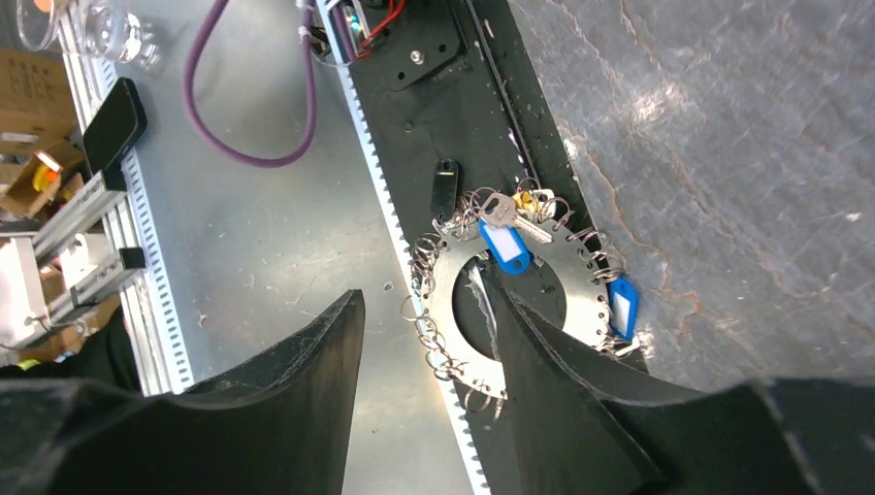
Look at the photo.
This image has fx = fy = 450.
Splitting the photo into two halves along a vertical line through the gripper, is the blue tag at <621, 289> missing from the right or left part?

left

Suppose a camera move to centre the blue tag at <621, 289> is too small. Which side of centre will the blue tag at <621, 289> still be on, left or right?

right

